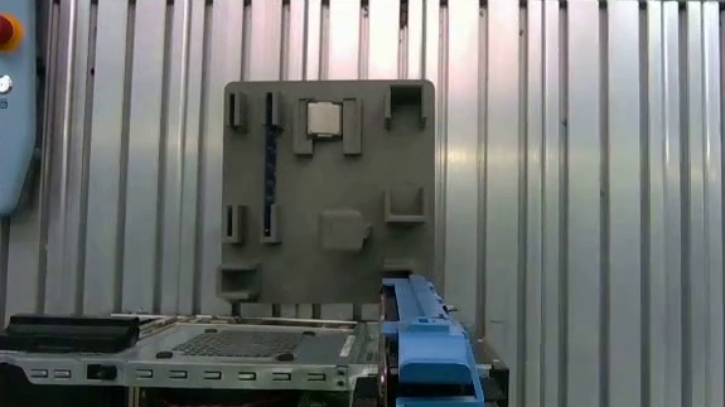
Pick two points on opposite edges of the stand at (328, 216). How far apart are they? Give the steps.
Real span ≈ 21.8 cm
Endpoints: (328, 81), (328, 304)
Span in pixels = 304 − 81 = 223 px
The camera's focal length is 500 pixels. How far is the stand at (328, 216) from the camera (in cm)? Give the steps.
Depth = focal length × real span / span in pixels = 500 × 21.8 / 223 = 48.9 cm
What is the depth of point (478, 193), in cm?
49.5
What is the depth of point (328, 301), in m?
0.482
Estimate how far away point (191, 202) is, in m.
0.498
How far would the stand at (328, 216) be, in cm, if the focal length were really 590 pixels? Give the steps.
Depth = focal length × real span / span in pixels = 590 × 21.8 / 223 = 57.7 cm
